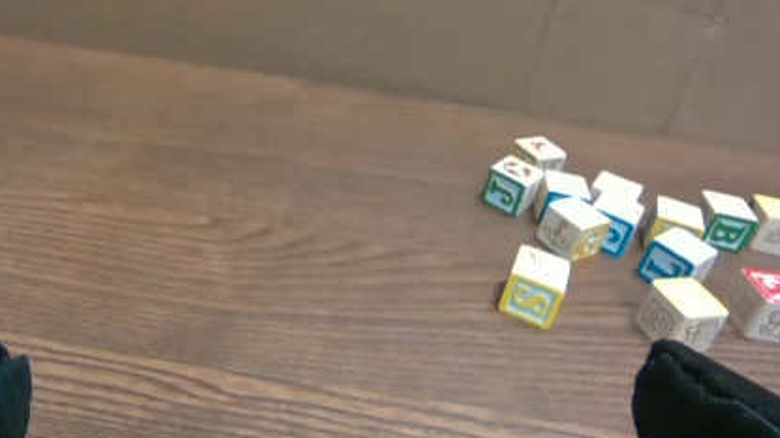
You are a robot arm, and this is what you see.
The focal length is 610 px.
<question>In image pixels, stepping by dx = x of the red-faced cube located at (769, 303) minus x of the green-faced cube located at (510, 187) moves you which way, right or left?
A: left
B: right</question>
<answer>B</answer>
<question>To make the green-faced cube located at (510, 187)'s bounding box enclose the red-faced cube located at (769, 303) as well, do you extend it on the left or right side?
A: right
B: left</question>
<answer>A</answer>
